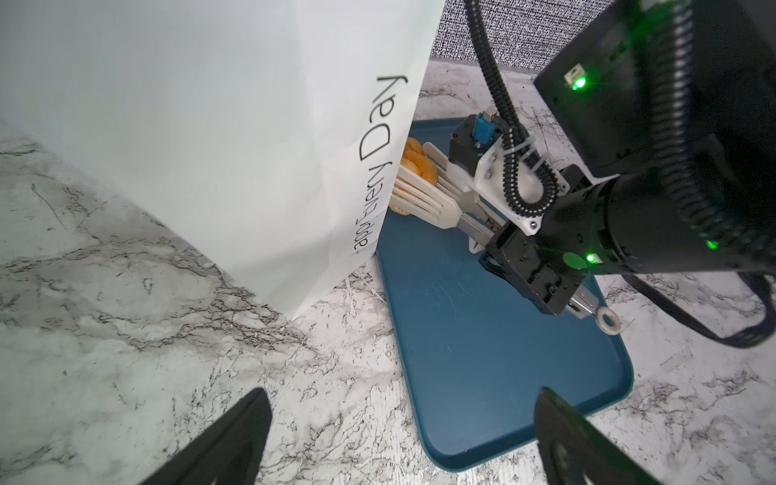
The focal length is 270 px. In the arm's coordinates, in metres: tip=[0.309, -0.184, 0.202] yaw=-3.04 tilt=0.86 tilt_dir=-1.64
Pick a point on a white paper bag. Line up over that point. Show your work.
White paper bag: pixel (235, 110)
Where the gripper would land: (358, 377)
Gap right in the picture ≈ -0.052 m
Gap up in the picture ≈ 0.070 m
Picture right, in the arm's axes = (cos(yaw), sin(yaw)) = (cos(-3.04), sin(-3.04)) = (-0.995, -0.101)
Picture up, in the arm's axes = (-sin(yaw), cos(yaw)) = (0.101, -0.995)
Move = gap right × picture right + gap up × picture up = -0.052 × (-0.995, -0.101) + 0.070 × (0.101, -0.995) = (0.059, -0.064) m
Target = tip + move = (0.309, -0.184) + (0.059, -0.064) = (0.368, -0.248) m
Distance to move = √(0.059² + (-0.064)²) = 0.087 m
Lined up to begin with (within 0.02 m)? 0.087 ≥ 0.02, so no
